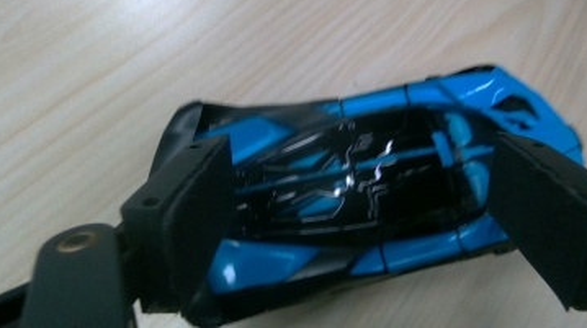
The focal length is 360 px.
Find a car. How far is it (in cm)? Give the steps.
Position in the image: (362, 168)
Endpoints: (350, 98), (395, 274)
Apparent size = √((395 − 350)² + (274 − 98)²) = 182 px
Actual size ≈ 5.9 cm
Distance from the camera = focal length × actual size / apparent size = 360 × 5.9 / 182 = 11.7 cm
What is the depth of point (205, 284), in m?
0.098
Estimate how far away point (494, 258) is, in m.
0.130
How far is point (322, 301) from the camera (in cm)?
12.3
